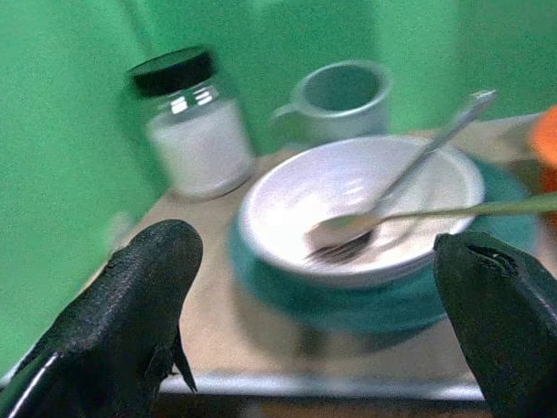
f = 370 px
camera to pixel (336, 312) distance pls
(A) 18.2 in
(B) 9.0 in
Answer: B
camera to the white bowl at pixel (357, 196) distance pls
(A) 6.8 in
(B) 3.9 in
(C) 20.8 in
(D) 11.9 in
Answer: D
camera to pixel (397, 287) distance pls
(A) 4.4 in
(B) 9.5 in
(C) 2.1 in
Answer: B
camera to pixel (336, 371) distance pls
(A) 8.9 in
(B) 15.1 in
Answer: A
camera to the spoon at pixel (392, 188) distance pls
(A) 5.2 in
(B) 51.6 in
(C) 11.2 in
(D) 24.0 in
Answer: C
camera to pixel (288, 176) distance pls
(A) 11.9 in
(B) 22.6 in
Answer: A
